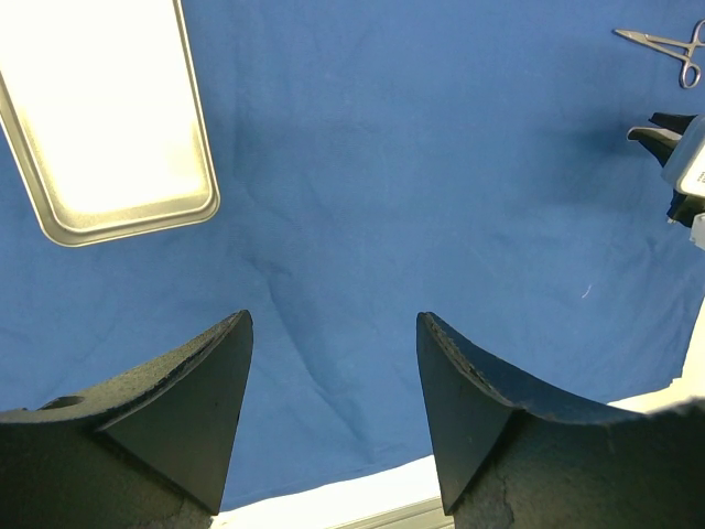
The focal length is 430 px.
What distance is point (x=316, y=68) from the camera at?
265mm

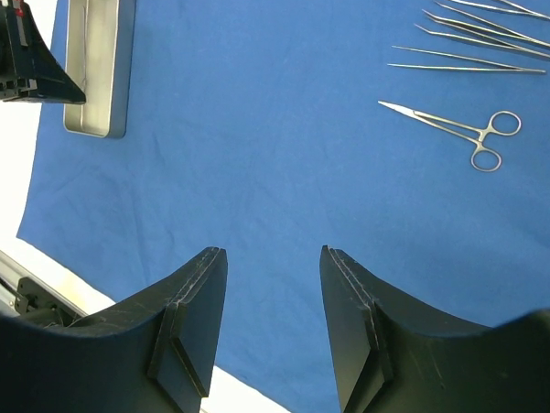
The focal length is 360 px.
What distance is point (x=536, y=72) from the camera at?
313mm

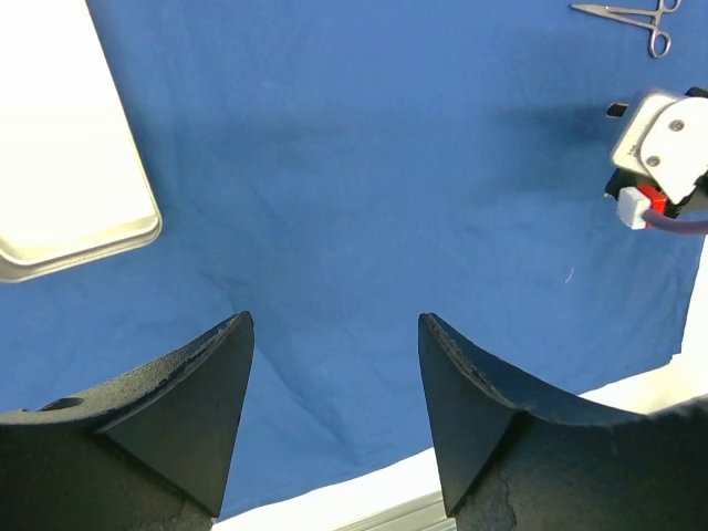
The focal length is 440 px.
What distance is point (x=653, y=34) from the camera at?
381mm

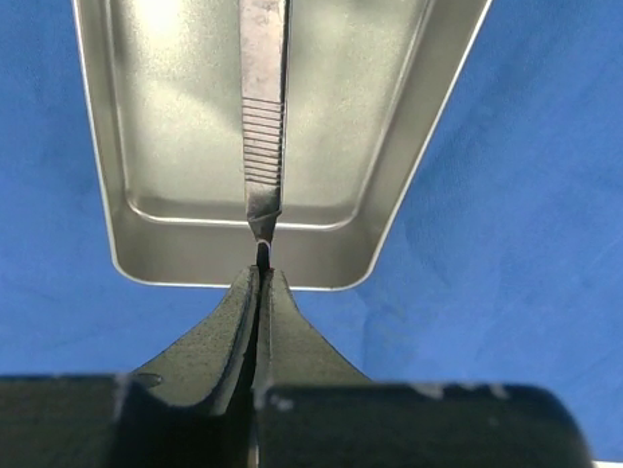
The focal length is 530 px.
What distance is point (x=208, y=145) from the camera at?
175mm

